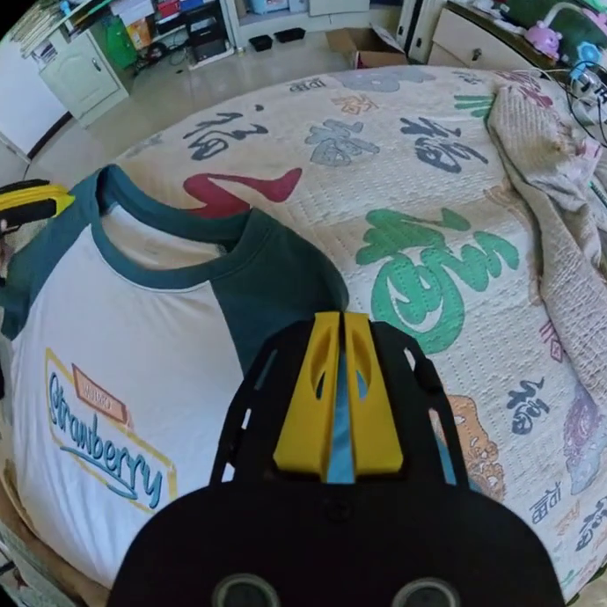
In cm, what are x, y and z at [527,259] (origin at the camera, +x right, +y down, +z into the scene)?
(22.9, -5.1, 18.6)

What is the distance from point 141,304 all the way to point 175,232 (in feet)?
0.253

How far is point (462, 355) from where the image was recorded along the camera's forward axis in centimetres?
18.1

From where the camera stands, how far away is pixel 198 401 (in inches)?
7.47

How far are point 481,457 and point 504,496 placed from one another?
0.216ft

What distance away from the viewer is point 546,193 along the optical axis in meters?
0.170

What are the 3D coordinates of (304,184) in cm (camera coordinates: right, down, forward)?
(-0.1, -11.6, 22.8)

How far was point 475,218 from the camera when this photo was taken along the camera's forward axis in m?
0.198

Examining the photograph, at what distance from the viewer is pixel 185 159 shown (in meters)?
0.255

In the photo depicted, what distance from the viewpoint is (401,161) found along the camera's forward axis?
22.8 cm

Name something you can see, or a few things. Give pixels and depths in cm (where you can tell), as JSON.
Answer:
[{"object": "crumpled beige blanket", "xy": [579, 243]}, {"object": "bedspread", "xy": [447, 181], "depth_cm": 21.9}]

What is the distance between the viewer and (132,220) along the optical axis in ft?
0.796

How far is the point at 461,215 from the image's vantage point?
0.203 metres

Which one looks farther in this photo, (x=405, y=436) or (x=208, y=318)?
(x=208, y=318)

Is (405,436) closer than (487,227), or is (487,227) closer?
(405,436)

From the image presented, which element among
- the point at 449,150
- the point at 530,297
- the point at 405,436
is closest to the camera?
the point at 405,436

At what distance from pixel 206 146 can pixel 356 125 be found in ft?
0.589

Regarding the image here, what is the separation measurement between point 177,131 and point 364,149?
262 millimetres
